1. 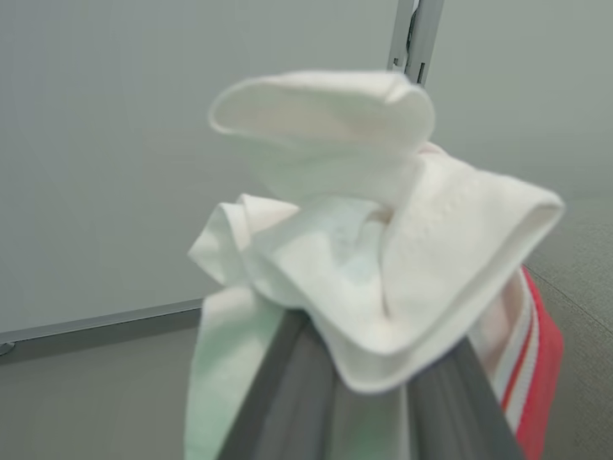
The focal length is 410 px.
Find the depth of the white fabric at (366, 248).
74 millimeters

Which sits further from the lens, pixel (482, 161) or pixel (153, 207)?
Pixel (482, 161)

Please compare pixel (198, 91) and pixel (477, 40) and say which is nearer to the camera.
Pixel (198, 91)

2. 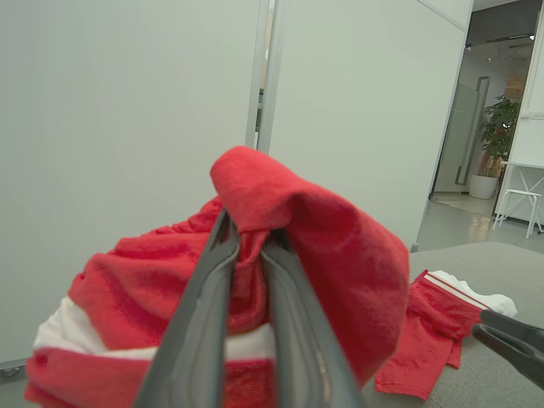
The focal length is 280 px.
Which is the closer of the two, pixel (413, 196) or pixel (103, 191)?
Pixel (103, 191)

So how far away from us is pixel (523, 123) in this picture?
3106 millimeters

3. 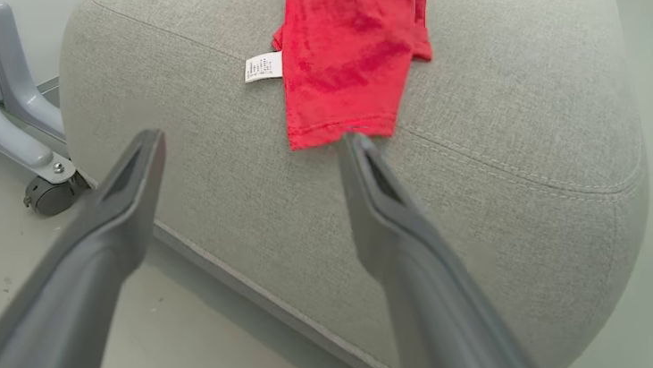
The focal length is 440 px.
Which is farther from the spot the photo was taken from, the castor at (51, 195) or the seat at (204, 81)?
The castor

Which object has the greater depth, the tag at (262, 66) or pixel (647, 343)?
Pixel (647, 343)

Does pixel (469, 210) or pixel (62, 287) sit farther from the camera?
Pixel (469, 210)

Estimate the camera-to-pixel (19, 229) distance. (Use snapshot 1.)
571 millimeters

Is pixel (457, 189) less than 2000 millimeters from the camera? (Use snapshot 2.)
No

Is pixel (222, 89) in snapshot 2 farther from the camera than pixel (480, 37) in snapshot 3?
Yes

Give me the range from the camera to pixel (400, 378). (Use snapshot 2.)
432 millimeters

